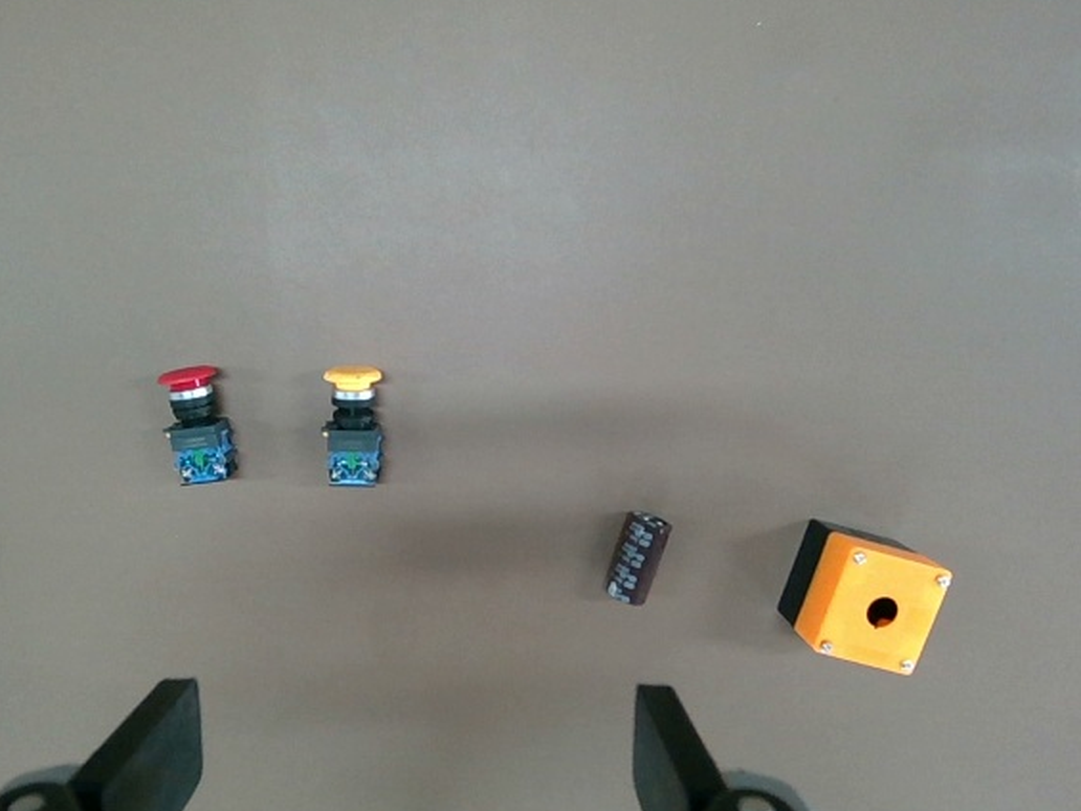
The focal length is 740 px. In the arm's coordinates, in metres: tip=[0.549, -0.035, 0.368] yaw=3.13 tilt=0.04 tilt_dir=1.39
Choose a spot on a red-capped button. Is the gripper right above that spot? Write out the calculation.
Red-capped button: pixel (196, 429)
Spot straight below the gripper: (457, 434)
Offset right in the image ≈ -0.175 m
Offset up in the image ≈ 0.010 m
Image right, in the arm's axes = (cos(yaw), sin(yaw)) = (cos(3.13), sin(3.13)) = (-1.000, 0.012)
Image up, in the arm's axes = (-sin(yaw), cos(yaw)) = (-0.012, -1.000)
Move = offset right × image right + offset up × image up = -0.175 × (-1.000, 0.012) + 0.010 × (-0.012, -1.000) = (0.175, -0.012) m
Goal = tip + move = (0.549, -0.035) + (0.175, -0.012) = (0.724, -0.047) m
Length of the move = √(0.175² + (-0.012)²) = 0.175 m
Lined up (within 0.02 m)? 0.175 ≥ 0.02, so no
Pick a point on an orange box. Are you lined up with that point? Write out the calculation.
Orange box: pixel (865, 599)
Spot straight below the gripper: (457, 434)
Offset right in the image ≈ 0.270 m
Offset up in the image ≈ -0.106 m
Image right, in the arm's axes = (cos(yaw), sin(yaw)) = (cos(3.13), sin(3.13)) = (-1.000, 0.012)
Image up, in the arm's axes = (-sin(yaw), cos(yaw)) = (-0.012, -1.000)
Move = offset right × image right + offset up × image up = 0.270 × (-1.000, 0.012) + (-0.106) × (-0.012, -1.000) = (-0.269, 0.109) m
Goal = tip + move = (0.549, -0.035) + (-0.269, 0.109) = (0.280, 0.074) m
Length of the move = √((-0.269)² + 0.109²) = 0.290 m
Lined up (within 0.02 m)? 0.290 ≥ 0.02, so no
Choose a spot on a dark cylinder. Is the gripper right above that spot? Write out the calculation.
Dark cylinder: pixel (639, 555)
Spot straight below the gripper: (457, 434)
Offset right in the image ≈ 0.127 m
Offset up in the image ≈ -0.084 m
Image right, in the arm's axes = (cos(yaw), sin(yaw)) = (cos(3.13), sin(3.13)) = (-1.000, 0.012)
Image up, in the arm's axes = (-sin(yaw), cos(yaw)) = (-0.012, -1.000)
Move = offset right × image right + offset up × image up = 0.127 × (-1.000, 0.012) + (-0.084) × (-0.012, -1.000) = (-0.126, 0.086) m
Goal = tip + move = (0.549, -0.035) + (-0.126, 0.086) = (0.423, 0.051) m
Length of the move = √((-0.126)² + 0.086²) = 0.153 m
Lined up (within 0.02 m)? 0.153 ≥ 0.02, so no
